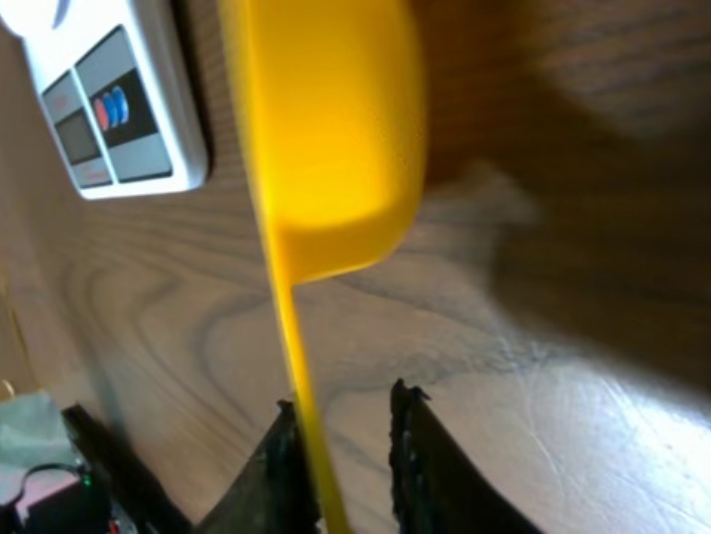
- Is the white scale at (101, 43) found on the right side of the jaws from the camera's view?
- nope
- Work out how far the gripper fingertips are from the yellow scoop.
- 7.2 centimeters
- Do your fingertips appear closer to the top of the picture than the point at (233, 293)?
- nope
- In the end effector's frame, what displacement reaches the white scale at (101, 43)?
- left by 9.2 centimeters; up by 7.2 centimeters; forward by 13.2 centimeters
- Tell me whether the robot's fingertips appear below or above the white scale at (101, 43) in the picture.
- below
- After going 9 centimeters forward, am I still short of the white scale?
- yep
